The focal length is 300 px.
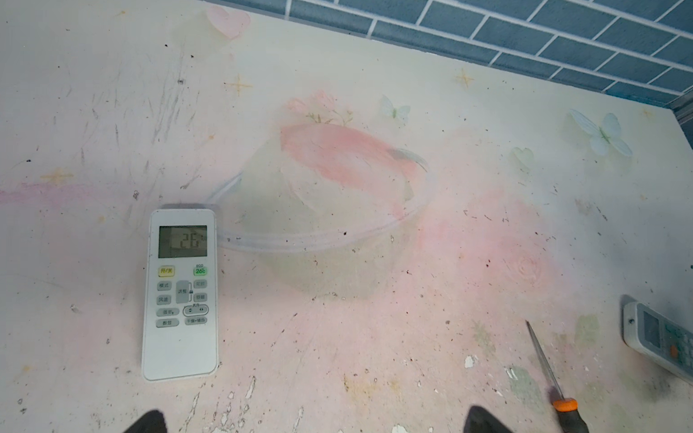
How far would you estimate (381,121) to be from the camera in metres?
0.401

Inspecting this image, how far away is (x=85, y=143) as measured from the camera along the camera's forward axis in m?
0.264

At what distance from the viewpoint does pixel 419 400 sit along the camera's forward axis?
27.3 cm

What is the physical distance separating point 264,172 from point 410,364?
0.229m

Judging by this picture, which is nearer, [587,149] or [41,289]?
[41,289]

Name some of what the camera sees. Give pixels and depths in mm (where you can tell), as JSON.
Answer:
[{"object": "white remote control", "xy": [180, 296], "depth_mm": 224}, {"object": "faint clear bowl", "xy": [293, 244]}]

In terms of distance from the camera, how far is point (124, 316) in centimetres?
21.9

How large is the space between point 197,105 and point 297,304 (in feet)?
0.735

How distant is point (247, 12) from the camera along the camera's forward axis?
399 millimetres

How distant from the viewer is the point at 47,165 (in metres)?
0.245

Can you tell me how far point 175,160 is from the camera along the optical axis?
28.6cm

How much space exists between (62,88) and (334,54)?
306 mm

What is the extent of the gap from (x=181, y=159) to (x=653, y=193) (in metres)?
0.677

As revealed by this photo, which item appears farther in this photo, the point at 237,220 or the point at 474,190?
the point at 474,190

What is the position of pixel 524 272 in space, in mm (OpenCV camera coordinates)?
(205, 65, 378)

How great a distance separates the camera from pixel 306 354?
0.838ft

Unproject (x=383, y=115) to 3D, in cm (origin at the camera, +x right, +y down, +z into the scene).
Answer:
(4.4, -11.7, 40.6)

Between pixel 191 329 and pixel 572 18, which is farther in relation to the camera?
pixel 572 18
